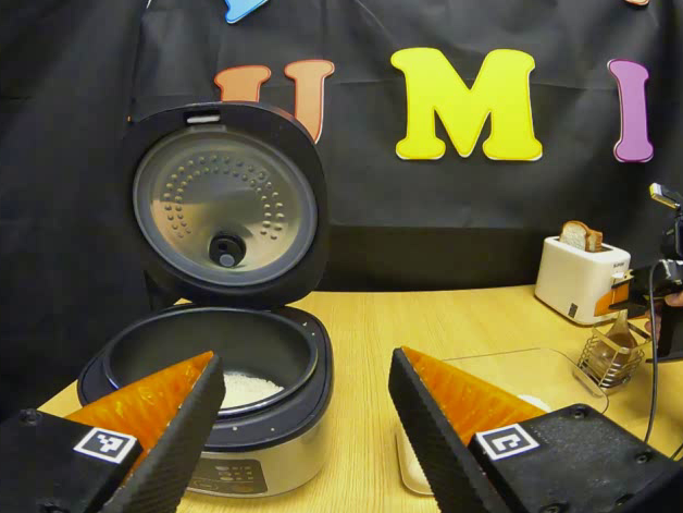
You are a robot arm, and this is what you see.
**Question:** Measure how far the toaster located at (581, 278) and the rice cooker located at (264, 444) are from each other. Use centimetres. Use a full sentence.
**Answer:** distance from the toaster located at (581, 278) to the rice cooker located at (264, 444) is roughly 62.1 centimetres

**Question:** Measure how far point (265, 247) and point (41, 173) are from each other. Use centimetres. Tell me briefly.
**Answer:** distance from point (265, 247) to point (41, 173) is roughly 73.1 centimetres

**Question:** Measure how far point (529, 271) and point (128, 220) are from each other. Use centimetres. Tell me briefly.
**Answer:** distance from point (529, 271) to point (128, 220) is roughly 83.7 centimetres

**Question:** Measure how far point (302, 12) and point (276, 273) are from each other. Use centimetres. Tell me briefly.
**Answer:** distance from point (302, 12) to point (276, 273) is roughly 79.8 centimetres

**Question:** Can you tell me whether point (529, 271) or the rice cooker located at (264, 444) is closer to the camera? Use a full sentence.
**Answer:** In the depth comparison of point (529, 271) and the rice cooker located at (264, 444), the closer one is the rice cooker located at (264, 444).

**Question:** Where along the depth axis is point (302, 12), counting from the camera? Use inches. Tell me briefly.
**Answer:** The camera is separated from point (302, 12) by 26.8 inches.

